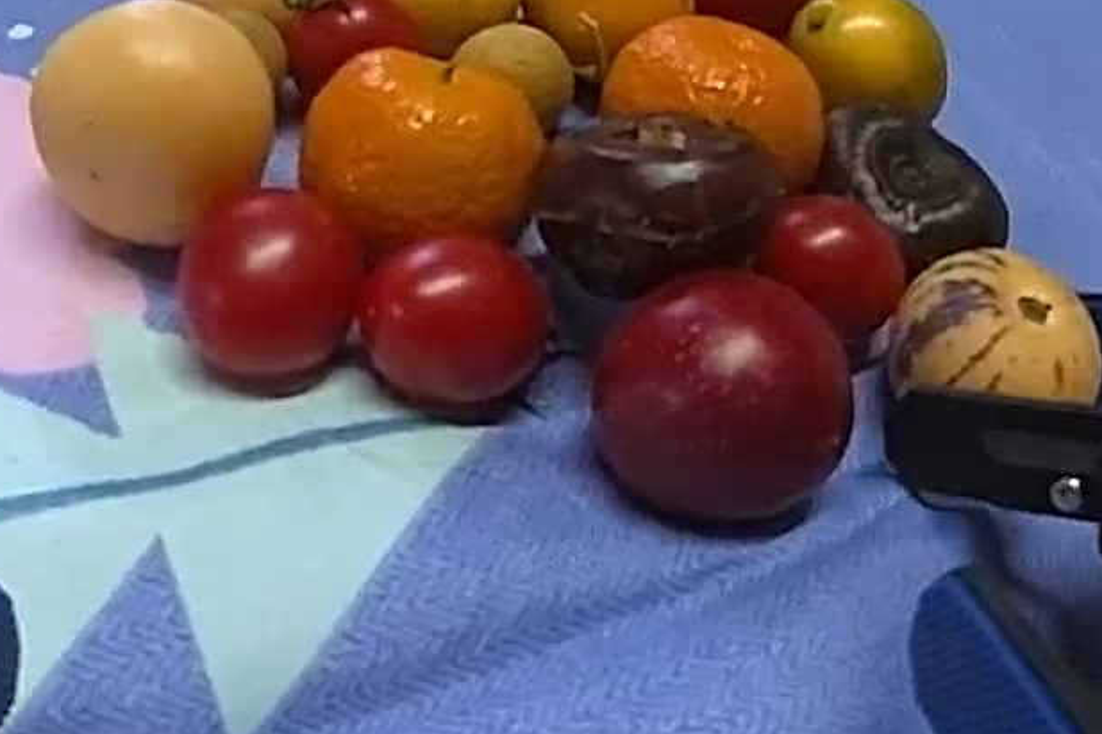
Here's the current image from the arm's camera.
Let me check the distance from the red fruit seen at <724, 409> to the tangerine seen at <724, 72>. Report lengths in mm.
roughly 80 mm

Does the red fruit seen at <724, 409> measure wider than 91 mm across? Answer yes or no.
no

Quick one: the tangerine seen at <724, 72> or the red fruit seen at <724, 409>, which is farther out from the camera?
the tangerine

